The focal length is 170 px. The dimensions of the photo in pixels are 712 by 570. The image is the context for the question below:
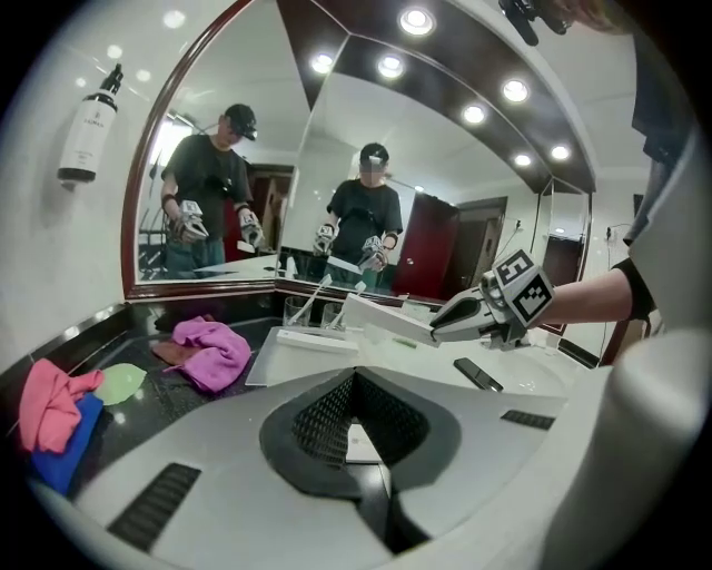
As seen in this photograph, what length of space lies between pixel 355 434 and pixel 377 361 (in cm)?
22.7

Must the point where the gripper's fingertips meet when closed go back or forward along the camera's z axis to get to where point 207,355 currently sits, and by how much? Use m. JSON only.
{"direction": "forward", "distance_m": 0.131}

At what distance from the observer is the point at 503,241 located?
1292 mm

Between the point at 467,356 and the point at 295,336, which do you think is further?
the point at 467,356

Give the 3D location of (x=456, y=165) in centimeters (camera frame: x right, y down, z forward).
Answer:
(106.8, -118.9, 134.9)

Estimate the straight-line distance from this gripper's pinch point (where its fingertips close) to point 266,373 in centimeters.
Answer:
23.8

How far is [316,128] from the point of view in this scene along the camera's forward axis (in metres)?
1.330

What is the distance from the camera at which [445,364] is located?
0.457m

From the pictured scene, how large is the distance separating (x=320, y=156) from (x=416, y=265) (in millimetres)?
1703

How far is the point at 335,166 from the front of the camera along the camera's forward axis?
1.624 metres

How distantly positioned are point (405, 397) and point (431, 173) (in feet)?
7.291

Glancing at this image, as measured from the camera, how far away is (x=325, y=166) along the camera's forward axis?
1.599 meters

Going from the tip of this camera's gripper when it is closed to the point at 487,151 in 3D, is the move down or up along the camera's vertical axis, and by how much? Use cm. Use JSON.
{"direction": "up", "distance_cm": 117.6}

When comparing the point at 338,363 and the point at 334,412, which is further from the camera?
the point at 338,363

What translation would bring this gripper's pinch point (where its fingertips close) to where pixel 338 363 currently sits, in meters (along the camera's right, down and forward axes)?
(-0.035, 0.115, 0.212)

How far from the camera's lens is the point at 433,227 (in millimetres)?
1978

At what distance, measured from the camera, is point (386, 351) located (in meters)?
0.478

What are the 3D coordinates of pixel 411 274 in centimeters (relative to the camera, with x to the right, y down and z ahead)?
(74.8, -9.0, 206.4)

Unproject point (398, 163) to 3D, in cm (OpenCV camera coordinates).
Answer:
(52.9, -134.5, 163.8)

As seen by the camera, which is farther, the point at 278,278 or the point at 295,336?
the point at 278,278

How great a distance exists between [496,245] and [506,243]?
4.20 inches

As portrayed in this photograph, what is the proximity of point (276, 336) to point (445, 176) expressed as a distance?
7.237 ft

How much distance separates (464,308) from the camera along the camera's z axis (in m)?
0.264

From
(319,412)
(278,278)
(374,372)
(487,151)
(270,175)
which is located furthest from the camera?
(270,175)

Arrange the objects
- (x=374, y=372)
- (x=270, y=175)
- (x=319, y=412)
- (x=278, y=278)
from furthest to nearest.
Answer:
(x=270, y=175), (x=278, y=278), (x=374, y=372), (x=319, y=412)

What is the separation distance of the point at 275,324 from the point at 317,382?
0.450 meters

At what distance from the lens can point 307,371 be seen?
0.275 meters
